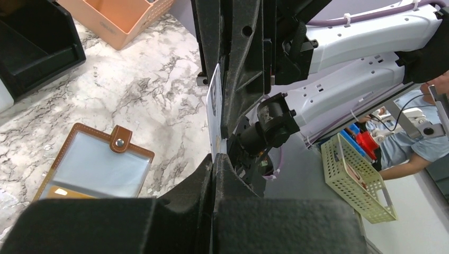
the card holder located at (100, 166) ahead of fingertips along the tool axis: 6 cm
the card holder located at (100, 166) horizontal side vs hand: left
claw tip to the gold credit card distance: 20 cm
